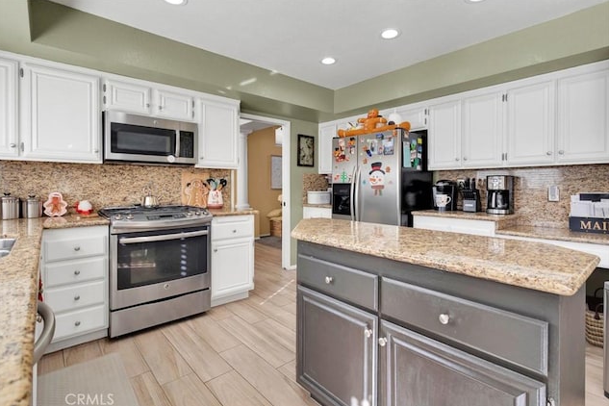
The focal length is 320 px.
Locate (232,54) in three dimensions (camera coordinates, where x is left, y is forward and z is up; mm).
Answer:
(717, 3153, 1477)

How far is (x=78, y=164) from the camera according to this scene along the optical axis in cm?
288

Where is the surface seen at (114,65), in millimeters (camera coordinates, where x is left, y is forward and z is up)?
(1557, 2589, 1121)

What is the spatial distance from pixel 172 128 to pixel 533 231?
11.3ft

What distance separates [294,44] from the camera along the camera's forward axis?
295 cm

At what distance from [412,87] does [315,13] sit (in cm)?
148

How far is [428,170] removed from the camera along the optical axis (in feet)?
12.2

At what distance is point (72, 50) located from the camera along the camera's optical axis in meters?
2.35

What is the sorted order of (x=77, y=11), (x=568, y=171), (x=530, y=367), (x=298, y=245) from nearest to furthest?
1. (x=530, y=367)
2. (x=298, y=245)
3. (x=77, y=11)
4. (x=568, y=171)

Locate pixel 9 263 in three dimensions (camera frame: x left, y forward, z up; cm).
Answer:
(106, 114, -22)

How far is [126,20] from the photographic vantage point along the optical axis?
252 centimetres

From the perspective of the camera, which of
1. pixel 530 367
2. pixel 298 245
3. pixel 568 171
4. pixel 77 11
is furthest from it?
pixel 568 171

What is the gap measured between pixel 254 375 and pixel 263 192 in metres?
5.53

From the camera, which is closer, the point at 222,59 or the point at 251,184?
the point at 222,59

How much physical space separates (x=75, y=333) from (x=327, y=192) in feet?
10.9

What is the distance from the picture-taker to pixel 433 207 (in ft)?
12.5

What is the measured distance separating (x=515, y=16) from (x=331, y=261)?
2.48 meters

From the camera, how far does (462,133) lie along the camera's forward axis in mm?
3331

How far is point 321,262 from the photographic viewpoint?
1612 mm

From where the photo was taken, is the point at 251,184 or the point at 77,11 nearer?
the point at 77,11

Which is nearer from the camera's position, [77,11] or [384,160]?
[77,11]

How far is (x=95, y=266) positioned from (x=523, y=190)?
3956mm

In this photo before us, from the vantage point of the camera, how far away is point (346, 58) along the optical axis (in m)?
3.26
